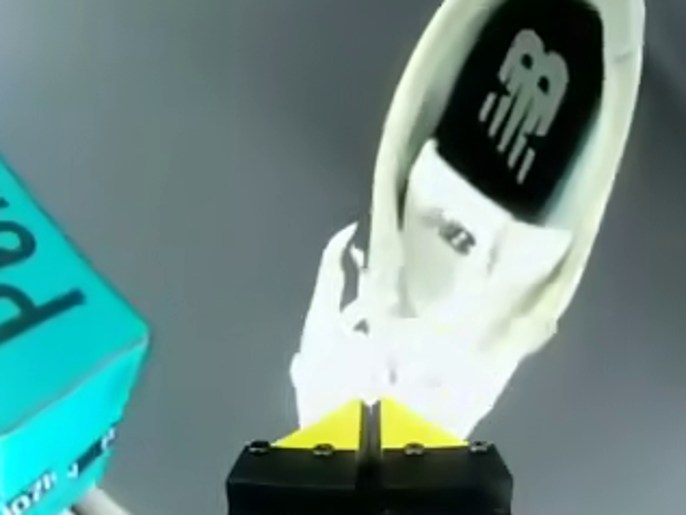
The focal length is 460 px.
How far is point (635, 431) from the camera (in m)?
0.233
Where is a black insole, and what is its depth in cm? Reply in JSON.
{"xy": [529, 89], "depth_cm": 16.8}
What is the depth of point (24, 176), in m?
0.319
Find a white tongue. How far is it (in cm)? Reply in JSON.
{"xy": [466, 252], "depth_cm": 12.9}
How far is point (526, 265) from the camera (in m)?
0.128
